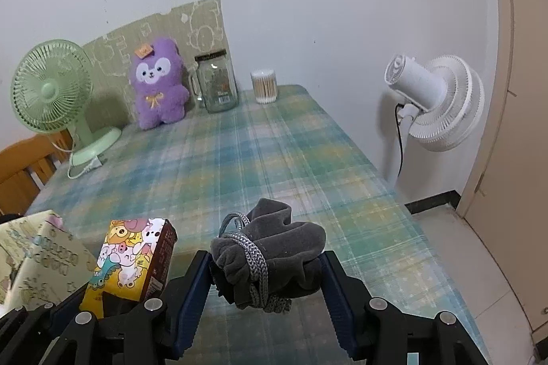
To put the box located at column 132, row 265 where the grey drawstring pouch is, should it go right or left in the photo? right
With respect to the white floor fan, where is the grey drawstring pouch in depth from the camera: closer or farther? closer
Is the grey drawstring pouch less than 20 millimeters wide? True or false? false
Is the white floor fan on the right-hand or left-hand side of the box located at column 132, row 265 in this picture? right
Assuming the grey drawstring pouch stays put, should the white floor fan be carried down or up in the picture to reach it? down
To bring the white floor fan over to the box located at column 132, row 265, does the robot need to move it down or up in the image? down
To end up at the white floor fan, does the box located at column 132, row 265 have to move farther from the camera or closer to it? farther
